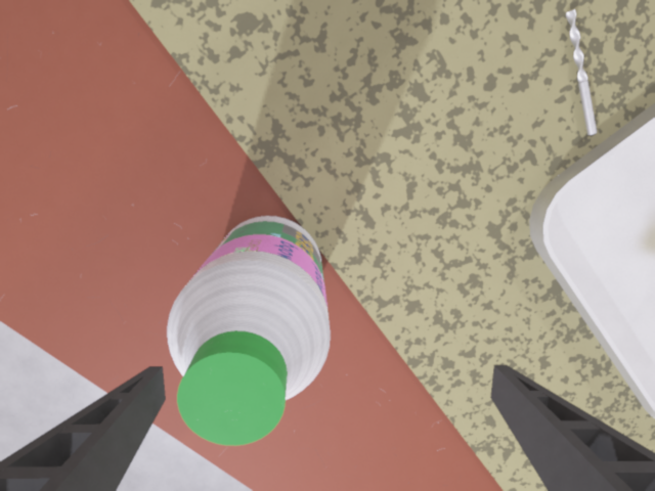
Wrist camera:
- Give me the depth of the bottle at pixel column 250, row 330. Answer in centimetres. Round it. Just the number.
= 12
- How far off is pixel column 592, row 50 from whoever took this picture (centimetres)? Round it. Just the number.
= 21
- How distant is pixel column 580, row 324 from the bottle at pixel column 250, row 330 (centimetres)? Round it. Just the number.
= 22
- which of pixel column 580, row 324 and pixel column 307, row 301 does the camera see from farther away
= pixel column 580, row 324
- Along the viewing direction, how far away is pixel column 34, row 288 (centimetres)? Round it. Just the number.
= 23
